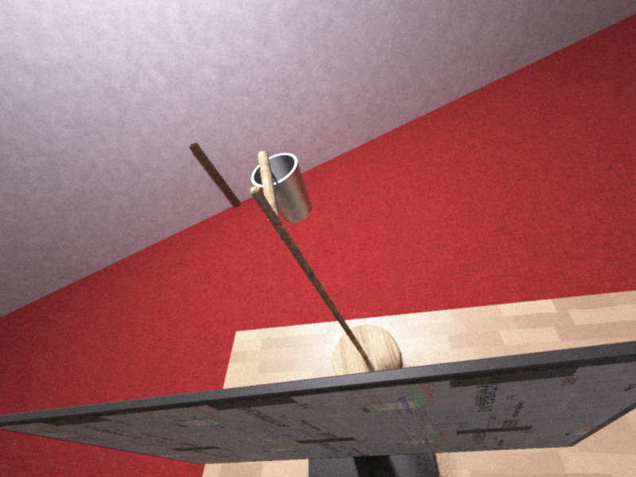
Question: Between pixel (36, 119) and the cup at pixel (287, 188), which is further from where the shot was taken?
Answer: pixel (36, 119)

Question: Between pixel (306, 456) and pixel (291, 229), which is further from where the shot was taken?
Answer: pixel (291, 229)

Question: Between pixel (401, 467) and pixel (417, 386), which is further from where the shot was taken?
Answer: pixel (401, 467)

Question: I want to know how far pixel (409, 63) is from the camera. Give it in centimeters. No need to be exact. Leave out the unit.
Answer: 221

